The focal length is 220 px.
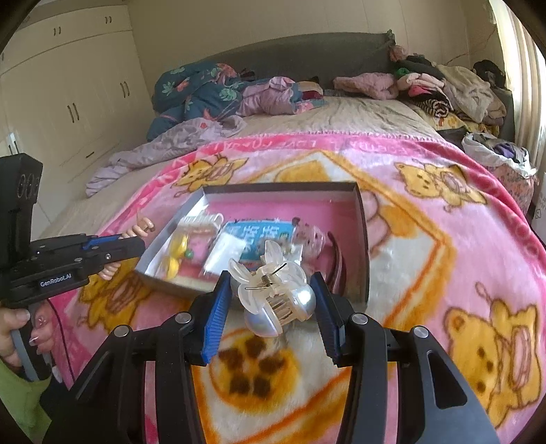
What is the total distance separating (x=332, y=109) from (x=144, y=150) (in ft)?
3.410

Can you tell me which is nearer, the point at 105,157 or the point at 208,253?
the point at 208,253

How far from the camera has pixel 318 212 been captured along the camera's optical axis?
347 millimetres

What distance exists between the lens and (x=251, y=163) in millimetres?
551

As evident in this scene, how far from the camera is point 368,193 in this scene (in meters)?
0.364

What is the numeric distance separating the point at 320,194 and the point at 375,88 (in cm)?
131.0

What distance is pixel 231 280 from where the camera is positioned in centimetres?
10.6

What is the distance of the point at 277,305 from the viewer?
9.4 centimetres

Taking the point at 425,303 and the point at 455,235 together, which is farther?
the point at 455,235

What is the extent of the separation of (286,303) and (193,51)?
2.709 meters

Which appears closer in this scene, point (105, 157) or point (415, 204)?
point (415, 204)

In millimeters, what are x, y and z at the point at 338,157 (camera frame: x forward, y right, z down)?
(505, 163, -161)

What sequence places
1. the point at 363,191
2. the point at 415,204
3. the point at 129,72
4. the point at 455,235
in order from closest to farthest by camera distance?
the point at 455,235 → the point at 415,204 → the point at 363,191 → the point at 129,72

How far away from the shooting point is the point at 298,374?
16.5cm

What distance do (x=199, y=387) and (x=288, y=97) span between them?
47.26 inches

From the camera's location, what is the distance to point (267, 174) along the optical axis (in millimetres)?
481

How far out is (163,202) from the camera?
48.3cm

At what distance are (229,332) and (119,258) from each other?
0.457 feet

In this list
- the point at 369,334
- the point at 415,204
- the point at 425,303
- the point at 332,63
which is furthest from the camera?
the point at 332,63

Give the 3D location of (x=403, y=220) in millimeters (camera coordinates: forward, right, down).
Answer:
(293, 204, -3)

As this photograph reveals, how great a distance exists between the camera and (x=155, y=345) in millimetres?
60

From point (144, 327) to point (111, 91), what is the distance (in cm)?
274.0

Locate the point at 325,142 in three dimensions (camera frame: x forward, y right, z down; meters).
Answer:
(0.591, 0.154, -0.233)
